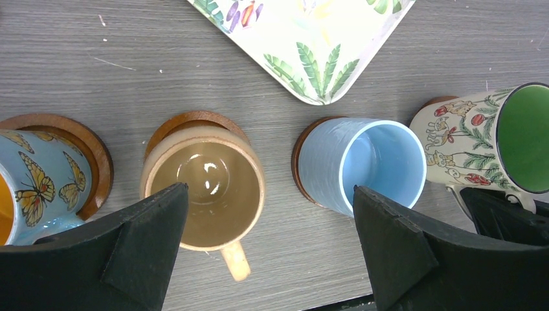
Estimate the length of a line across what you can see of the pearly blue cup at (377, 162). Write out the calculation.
True size ~ 12.1 cm
Opposite edges: (299, 174), (424, 155)
Size in pixels = sqrt((424 - 299)**2 + (174 - 155)**2) = 126 px
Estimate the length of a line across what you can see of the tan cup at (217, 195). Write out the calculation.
True size ~ 8.9 cm
Opposite edges: (141, 180), (263, 204)
Size in pixels = sqrt((263 - 141)**2 + (204 - 180)**2) = 124 px
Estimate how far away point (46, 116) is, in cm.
24.6
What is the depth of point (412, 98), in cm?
35.8
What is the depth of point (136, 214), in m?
0.10
